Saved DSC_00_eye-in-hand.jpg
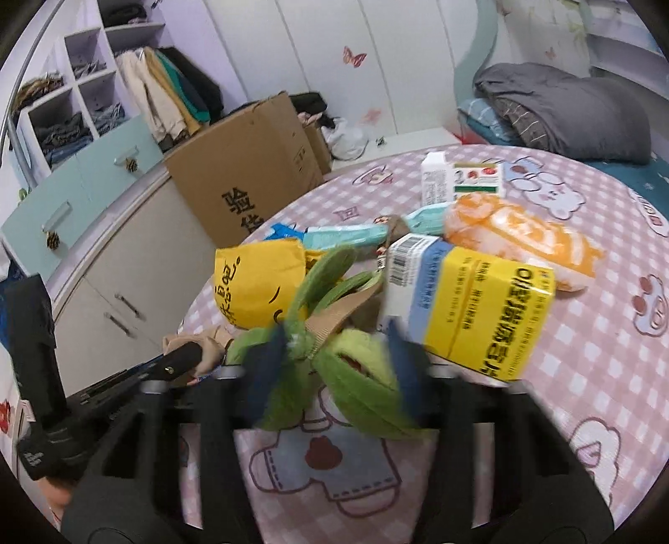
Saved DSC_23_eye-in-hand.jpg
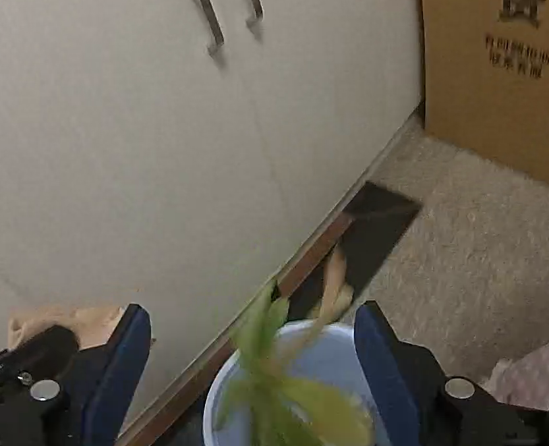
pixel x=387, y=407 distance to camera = 87 millimeters
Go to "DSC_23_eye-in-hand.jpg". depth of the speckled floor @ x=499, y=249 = 762 millimeters
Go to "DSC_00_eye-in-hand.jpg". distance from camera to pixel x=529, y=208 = 186 millimeters
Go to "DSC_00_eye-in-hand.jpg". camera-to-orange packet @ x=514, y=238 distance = 124 millimeters
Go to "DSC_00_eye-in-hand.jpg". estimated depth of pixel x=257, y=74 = 1076 millimeters
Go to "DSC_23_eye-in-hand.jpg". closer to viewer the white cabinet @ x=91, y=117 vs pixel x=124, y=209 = the white cabinet @ x=91, y=117
